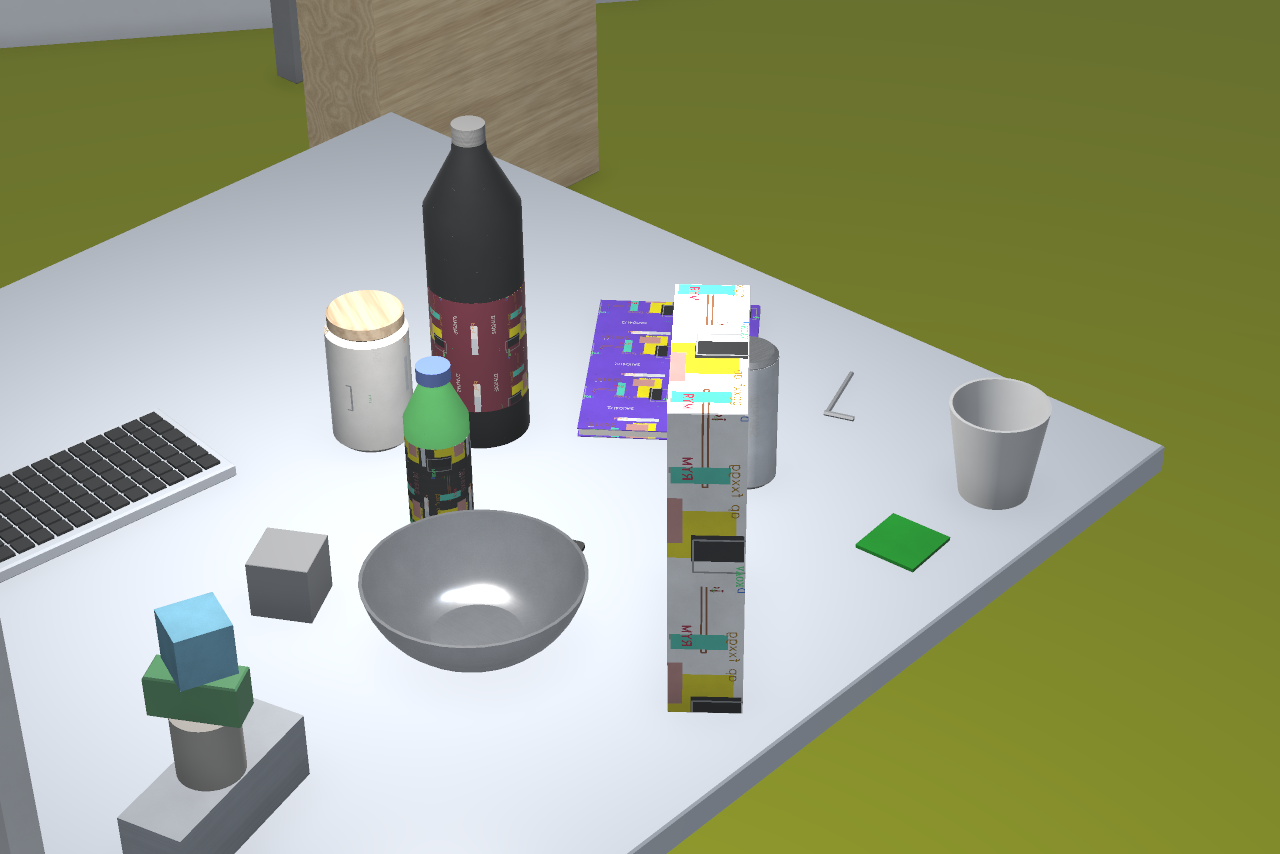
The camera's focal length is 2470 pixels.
how far away is the bowl located at (473, 588) from the camera in this shot Approx. 2.08 m.
how far away is the bottle located at (478, 285) from the camera in this shot Approx. 2.18 m.
how far away is the hex key located at (835, 400) from the camera in this shot Approx. 2.33 m.
how far away is the block located at (196, 641) from the camera in this shot Approx. 1.74 m.
how far away is the spot at pixel (1065, 164) from the camera in this shot Approx. 4.30 m.
how far away is the spot at pixel (227, 771) from the camera in this shot Approx. 1.80 m.
Depth-wise, the spot at pixel (887, 248) or the spot at pixel (243, 752): which comes first? The spot at pixel (243, 752).
Please tell me the depth of the spot at pixel (499, 434) as seen from the camera. Approx. 2.27 m.
